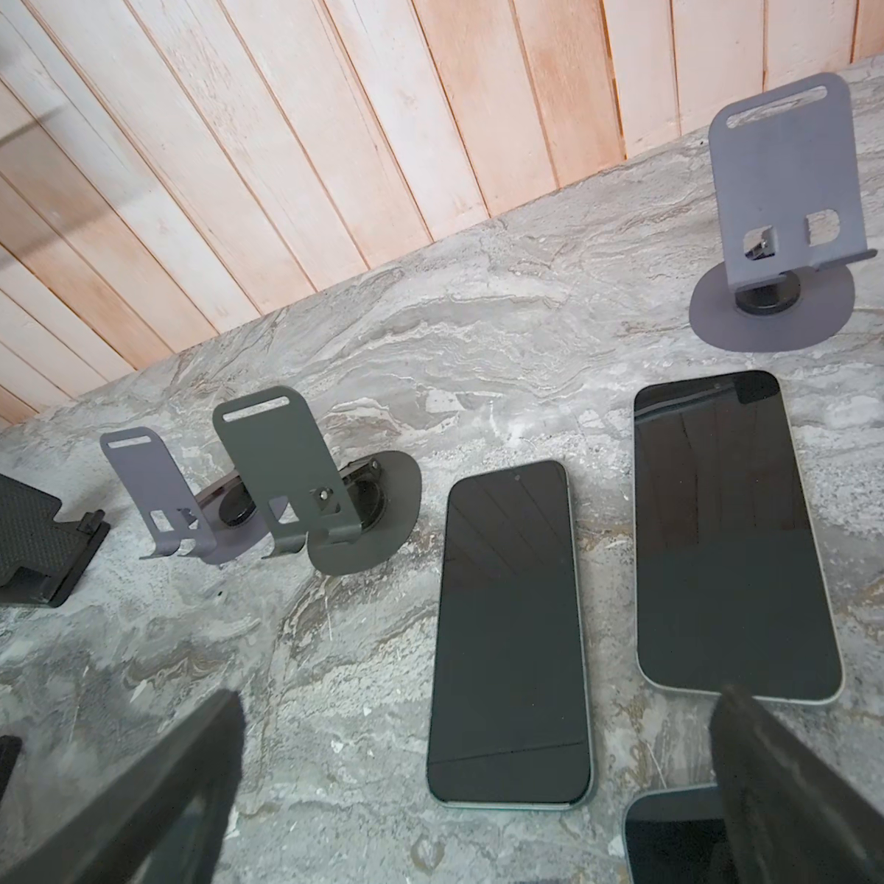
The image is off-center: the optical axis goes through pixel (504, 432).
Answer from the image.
<question>xyz of the phone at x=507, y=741 relative to the camera, in inches, axes x right, y down, z forward.</question>
<answer>(0.5, 4.7, 8.0)</answer>
